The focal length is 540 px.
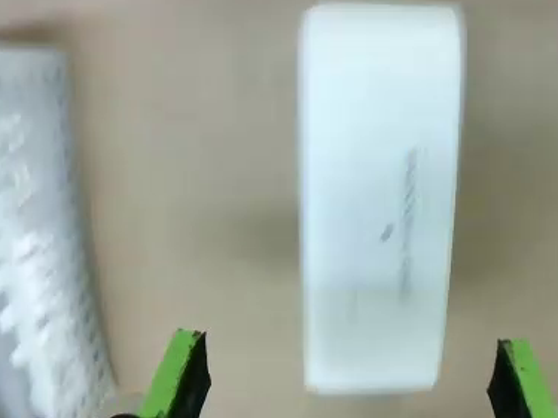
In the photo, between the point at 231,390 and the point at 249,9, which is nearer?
the point at 249,9

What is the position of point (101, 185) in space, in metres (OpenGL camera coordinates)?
(-0.093, 0.012, -0.275)

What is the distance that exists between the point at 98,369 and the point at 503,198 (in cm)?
23.8

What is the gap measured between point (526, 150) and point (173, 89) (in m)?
0.162

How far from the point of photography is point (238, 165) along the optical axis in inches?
9.89

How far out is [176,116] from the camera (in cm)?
25.2

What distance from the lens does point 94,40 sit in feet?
0.822

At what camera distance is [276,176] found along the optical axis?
9.77 inches

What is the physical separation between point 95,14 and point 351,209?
0.165 m

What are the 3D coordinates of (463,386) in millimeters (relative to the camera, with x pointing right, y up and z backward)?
(94, -92, -259)

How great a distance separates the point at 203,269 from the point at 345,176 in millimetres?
126

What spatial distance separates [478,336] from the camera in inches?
9.78

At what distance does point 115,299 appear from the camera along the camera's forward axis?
296 millimetres

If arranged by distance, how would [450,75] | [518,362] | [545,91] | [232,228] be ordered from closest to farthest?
[518,362], [450,75], [545,91], [232,228]

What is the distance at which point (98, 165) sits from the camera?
0.271 metres

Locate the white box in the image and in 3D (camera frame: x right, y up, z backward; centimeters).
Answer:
(381, 188), at (3.3, 0.7, -17.0)

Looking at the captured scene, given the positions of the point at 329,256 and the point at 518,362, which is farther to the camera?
the point at 329,256

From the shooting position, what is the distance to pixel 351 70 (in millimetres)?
162
